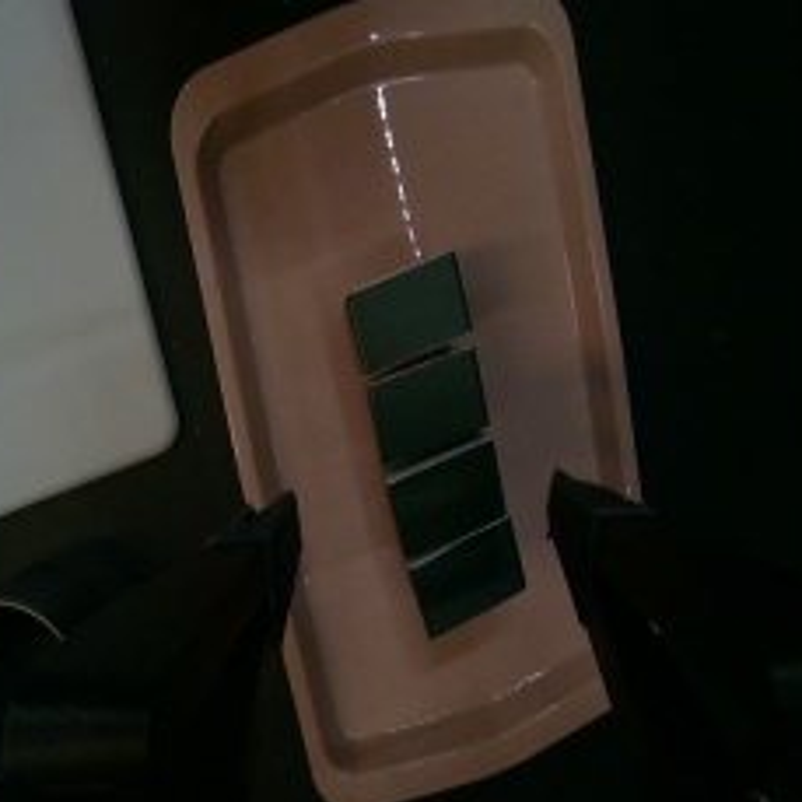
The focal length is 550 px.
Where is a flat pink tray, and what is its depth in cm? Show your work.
Position in the image: (260, 250)
Endpoints: (233, 433), (618, 355)
Size in pixels = sqrt((618 - 233)**2 + (433 - 355)**2) = 393 px
Real size ~ 15.9 cm
Depth = focal length * real size / size in pixels = 550 * 15.9 / 393 = 22.3 cm
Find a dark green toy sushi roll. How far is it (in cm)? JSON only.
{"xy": [432, 453], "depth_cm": 20.0}
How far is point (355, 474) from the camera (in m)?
0.22
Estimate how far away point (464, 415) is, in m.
0.20
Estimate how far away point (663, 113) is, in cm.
23.6
